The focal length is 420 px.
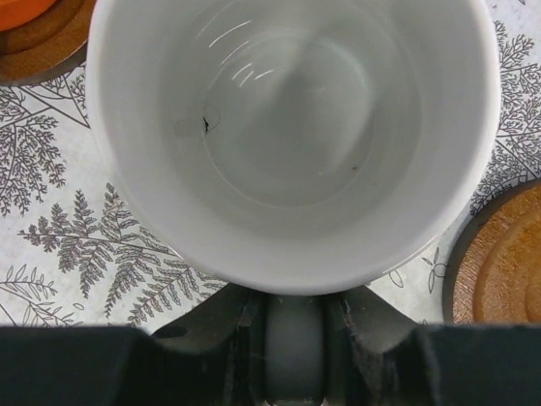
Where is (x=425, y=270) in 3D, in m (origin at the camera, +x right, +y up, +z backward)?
(0.071, -0.031, -0.187)

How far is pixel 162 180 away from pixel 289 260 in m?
0.034

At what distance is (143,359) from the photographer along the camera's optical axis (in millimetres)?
41

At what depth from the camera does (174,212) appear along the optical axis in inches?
3.69

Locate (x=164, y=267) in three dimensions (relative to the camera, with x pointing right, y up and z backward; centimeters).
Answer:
(-4.7, -2.9, -19.1)

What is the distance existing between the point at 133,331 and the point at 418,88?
92mm

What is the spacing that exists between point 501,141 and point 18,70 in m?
0.207

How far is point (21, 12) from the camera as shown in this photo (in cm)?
16.1

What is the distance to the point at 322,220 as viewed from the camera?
4.49 inches

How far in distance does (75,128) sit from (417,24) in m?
0.149

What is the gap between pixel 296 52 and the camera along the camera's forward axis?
0.421 feet

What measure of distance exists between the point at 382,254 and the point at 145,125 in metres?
0.061

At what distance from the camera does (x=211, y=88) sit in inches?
5.00

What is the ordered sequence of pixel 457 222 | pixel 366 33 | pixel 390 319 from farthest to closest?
pixel 457 222 > pixel 366 33 > pixel 390 319

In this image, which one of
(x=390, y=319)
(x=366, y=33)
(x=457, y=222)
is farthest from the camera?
(x=457, y=222)

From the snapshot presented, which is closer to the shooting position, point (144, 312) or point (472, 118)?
point (472, 118)

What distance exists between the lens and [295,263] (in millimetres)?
94

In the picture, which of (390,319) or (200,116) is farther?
(200,116)

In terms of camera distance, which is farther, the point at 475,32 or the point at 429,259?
the point at 429,259

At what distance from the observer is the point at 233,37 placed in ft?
0.396

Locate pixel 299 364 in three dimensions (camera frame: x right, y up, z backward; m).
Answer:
(0.007, -0.038, -0.098)

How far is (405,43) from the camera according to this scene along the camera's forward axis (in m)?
0.105

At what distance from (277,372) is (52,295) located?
13.7 cm
